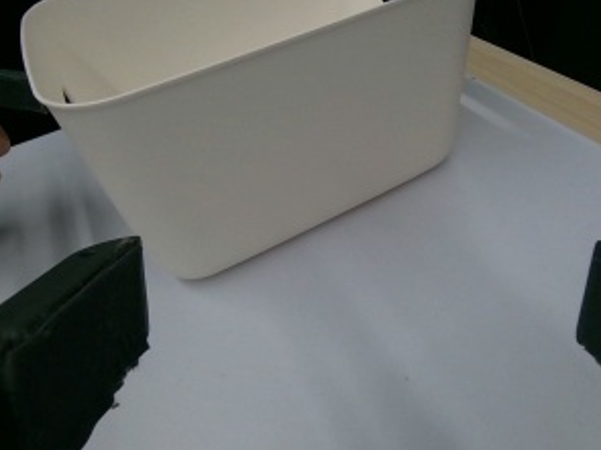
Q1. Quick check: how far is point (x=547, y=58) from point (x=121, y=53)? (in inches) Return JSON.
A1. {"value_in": 48.8}

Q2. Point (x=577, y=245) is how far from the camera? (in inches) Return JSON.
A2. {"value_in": 10.9}

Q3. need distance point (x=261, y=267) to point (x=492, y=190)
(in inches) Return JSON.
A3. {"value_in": 7.0}

